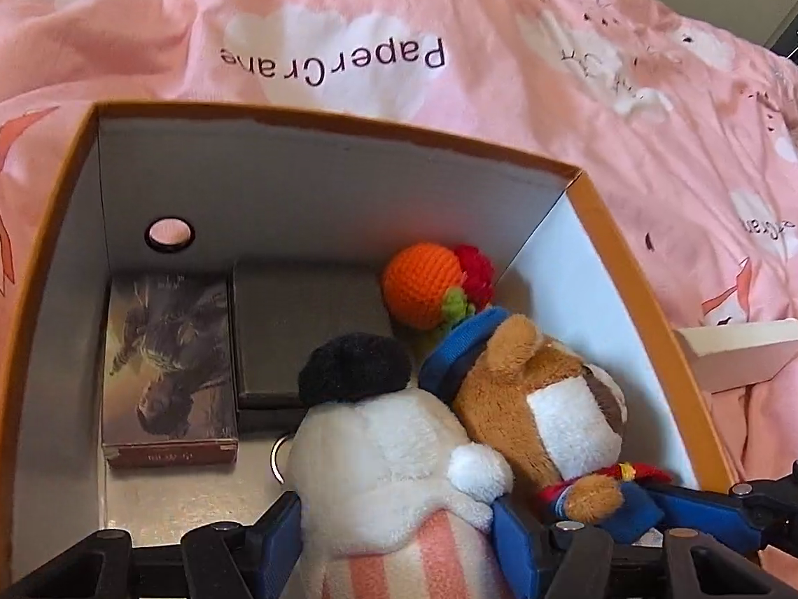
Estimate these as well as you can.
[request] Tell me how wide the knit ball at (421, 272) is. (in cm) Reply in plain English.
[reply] roughly 3.0 centimetres
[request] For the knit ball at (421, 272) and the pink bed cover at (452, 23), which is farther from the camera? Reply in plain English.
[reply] That's the pink bed cover.
